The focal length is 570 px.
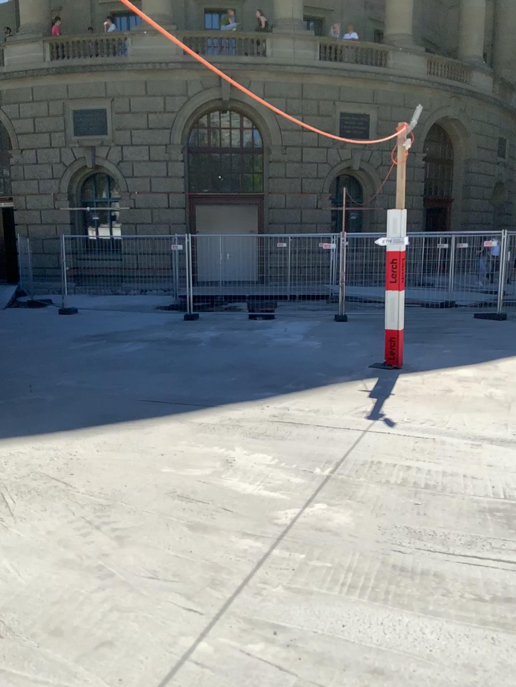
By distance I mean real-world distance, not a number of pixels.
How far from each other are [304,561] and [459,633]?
30.2 inches

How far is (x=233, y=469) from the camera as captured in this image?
151 inches

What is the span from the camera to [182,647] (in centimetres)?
212

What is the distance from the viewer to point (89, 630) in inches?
85.7

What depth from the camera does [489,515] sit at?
10.4 feet

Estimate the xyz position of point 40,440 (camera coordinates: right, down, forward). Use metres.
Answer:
(-1.64, 0.74, 4.27)

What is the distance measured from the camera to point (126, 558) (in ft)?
8.87

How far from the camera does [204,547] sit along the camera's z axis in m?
2.83

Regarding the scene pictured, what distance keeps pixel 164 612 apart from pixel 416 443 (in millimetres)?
2545

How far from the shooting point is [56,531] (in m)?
2.95

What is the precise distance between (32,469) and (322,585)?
7.10 ft

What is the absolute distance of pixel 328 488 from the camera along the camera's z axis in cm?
354

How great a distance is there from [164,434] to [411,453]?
6.19 feet

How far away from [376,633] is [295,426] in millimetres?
2595

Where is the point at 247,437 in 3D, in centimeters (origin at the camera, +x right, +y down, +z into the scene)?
(-9, 75, 448)

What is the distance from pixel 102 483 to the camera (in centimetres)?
358

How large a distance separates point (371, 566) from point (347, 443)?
170 cm

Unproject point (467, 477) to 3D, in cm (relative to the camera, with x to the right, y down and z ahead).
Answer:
(134, 88, 367)
